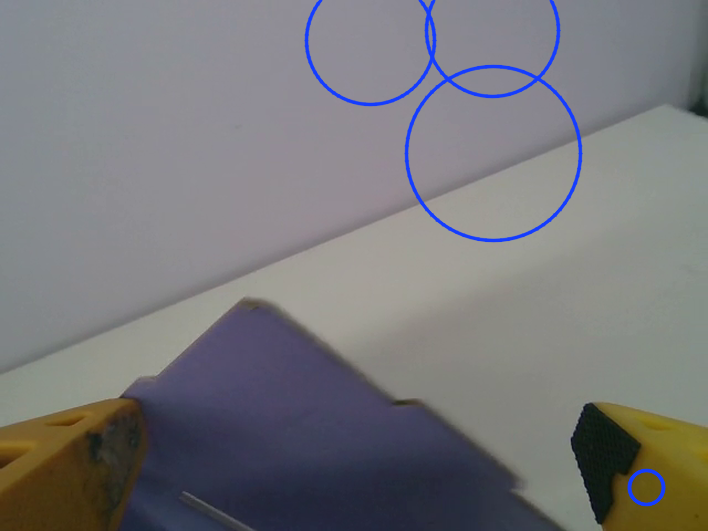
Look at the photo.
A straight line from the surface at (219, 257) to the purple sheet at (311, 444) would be forty-eight centimetres long.
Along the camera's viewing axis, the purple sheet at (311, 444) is ten centimetres out.
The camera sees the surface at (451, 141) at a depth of fifty-one centimetres.
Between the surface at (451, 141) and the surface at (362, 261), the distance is eighteen centimetres.
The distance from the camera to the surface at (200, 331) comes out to fifty-one centimetres.
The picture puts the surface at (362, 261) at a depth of fifty centimetres.
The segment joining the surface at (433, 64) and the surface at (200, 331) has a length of thirty-nine centimetres.
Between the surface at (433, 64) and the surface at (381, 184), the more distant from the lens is the surface at (381, 184).
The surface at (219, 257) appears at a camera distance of fifty-four centimetres.
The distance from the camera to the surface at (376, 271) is forty-seven centimetres.
